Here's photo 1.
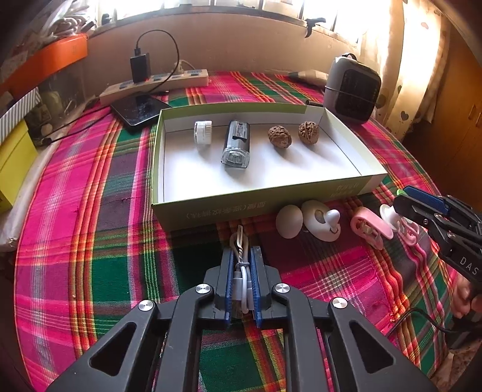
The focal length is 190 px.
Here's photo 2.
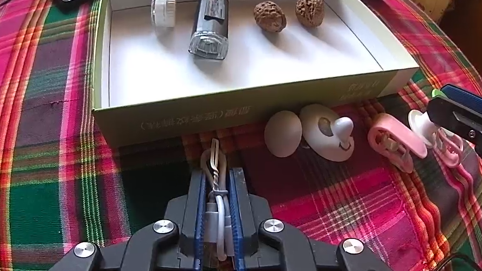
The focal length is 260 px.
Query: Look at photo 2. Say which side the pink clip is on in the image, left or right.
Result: right
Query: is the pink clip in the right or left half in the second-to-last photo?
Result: right
